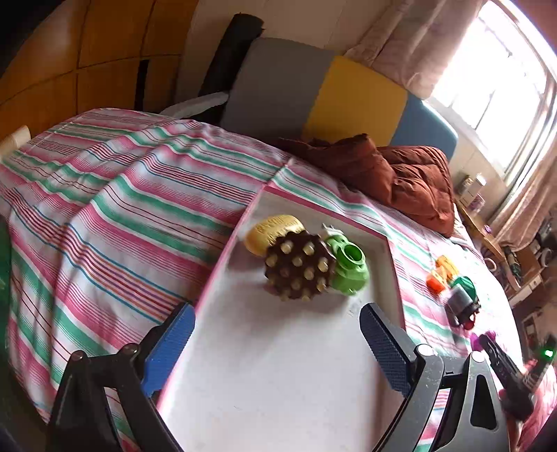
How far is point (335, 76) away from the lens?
682 millimetres

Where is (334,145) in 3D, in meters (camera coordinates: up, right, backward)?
(0.200, 0.118, -0.394)

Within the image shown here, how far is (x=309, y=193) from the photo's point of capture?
0.338 meters

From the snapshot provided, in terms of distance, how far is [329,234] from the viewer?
0.228m

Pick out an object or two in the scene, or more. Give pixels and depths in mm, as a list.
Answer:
- green fitting (348, 264): 196 mm

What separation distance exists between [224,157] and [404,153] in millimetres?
588

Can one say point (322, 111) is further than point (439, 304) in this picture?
Yes

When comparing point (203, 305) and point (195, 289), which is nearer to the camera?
point (203, 305)

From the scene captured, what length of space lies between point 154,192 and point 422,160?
0.733 m

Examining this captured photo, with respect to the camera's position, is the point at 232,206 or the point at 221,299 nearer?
the point at 221,299

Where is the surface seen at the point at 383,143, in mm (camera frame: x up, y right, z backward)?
(444, 478, -795)

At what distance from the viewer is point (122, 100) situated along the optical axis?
2.095ft

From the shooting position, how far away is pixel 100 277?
0.150m

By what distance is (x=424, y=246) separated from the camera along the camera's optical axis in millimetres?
379

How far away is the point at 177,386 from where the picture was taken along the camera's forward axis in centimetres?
11.6

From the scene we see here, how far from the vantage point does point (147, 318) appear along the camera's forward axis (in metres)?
0.145

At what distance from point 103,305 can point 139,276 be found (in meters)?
0.046

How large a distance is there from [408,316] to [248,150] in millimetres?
385
